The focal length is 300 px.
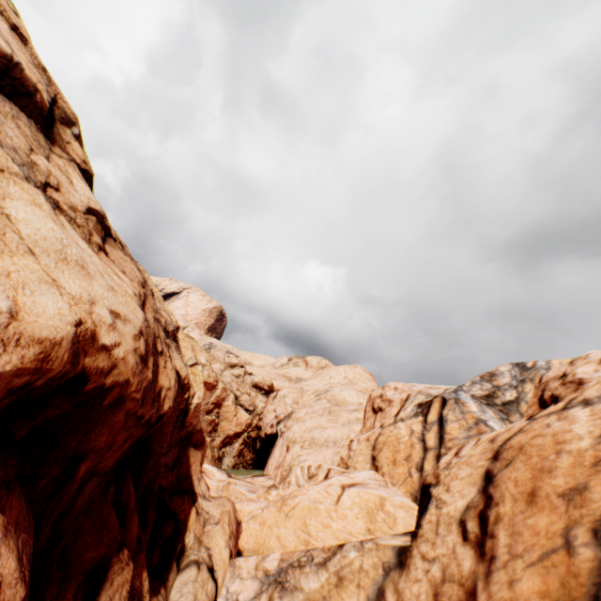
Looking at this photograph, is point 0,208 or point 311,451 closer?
point 0,208

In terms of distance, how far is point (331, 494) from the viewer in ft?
53.0

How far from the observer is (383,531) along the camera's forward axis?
542 inches

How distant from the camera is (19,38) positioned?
7.78 metres

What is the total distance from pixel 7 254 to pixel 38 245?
0.74 meters

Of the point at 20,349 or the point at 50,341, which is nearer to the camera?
the point at 20,349

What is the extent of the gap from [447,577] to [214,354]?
248 feet

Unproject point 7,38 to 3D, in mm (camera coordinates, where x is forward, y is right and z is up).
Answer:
(6902, -6719, 6007)

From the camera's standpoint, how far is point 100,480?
6.48 meters

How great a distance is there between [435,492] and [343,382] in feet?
93.3

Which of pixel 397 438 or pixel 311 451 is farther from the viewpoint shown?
pixel 311 451

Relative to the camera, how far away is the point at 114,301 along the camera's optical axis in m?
6.34

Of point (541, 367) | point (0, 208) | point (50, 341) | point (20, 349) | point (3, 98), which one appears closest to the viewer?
point (20, 349)

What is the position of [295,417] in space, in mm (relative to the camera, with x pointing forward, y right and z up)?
(29047, -499, -11301)

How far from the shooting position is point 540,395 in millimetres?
12961

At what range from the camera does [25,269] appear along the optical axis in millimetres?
4277

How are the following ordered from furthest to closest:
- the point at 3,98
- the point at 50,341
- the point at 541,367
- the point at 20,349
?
the point at 541,367, the point at 3,98, the point at 50,341, the point at 20,349

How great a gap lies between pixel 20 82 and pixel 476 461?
49.7 feet

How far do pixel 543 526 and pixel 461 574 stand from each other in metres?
2.51

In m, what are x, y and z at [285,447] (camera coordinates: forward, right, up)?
(25.89, -1.33, -12.66)

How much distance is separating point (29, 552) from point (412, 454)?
17.3 meters

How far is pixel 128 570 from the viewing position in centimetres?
606

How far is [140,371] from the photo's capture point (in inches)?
257
